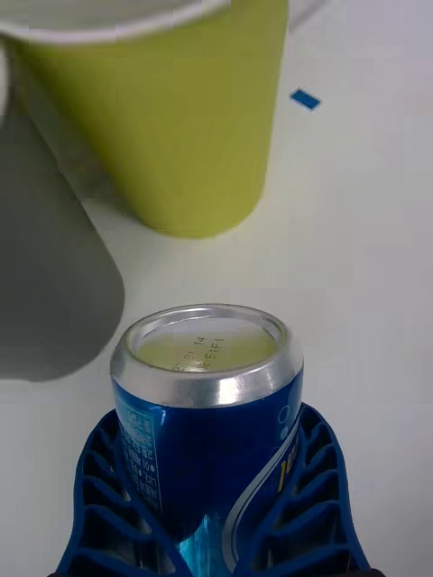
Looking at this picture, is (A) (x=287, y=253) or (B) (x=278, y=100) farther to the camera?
(B) (x=278, y=100)

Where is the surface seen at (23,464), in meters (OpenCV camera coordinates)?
(-0.174, 0.159, 0.320)

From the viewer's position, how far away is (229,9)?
177 millimetres

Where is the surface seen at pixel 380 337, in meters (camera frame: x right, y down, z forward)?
(0.152, 0.043, 0.324)

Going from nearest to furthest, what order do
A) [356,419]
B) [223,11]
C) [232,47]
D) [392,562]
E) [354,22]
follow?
1. [223,11]
2. [232,47]
3. [392,562]
4. [356,419]
5. [354,22]

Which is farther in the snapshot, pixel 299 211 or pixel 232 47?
pixel 299 211

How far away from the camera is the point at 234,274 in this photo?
379 mm

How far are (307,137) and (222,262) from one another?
21.0 centimetres

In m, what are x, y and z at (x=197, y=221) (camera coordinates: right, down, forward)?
(-0.019, -0.071, 0.365)

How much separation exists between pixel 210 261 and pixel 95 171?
0.656 feet

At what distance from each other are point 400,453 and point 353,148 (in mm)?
343

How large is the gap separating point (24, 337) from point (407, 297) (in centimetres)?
32.9

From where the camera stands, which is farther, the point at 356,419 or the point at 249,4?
the point at 356,419

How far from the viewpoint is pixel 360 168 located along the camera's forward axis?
16.54 inches

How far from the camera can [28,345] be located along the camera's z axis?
0.252 meters

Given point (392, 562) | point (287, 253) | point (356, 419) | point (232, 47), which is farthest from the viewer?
point (287, 253)

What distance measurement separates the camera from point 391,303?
0.338m

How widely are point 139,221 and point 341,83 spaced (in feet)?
1.124

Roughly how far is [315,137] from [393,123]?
9.9 cm

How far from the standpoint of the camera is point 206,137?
0.835 ft

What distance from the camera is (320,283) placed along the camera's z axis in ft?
1.185

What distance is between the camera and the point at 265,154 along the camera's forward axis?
0.341 m

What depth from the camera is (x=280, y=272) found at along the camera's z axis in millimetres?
373
